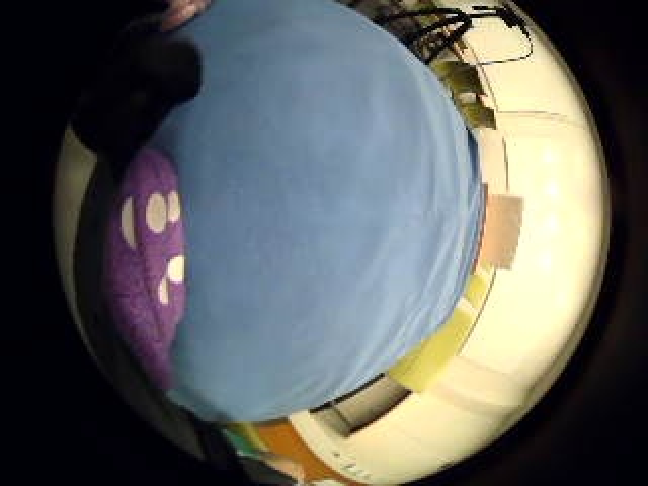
**Need depth of point (456, 300) from the camera. No need to be exact.**
About 0.28 meters

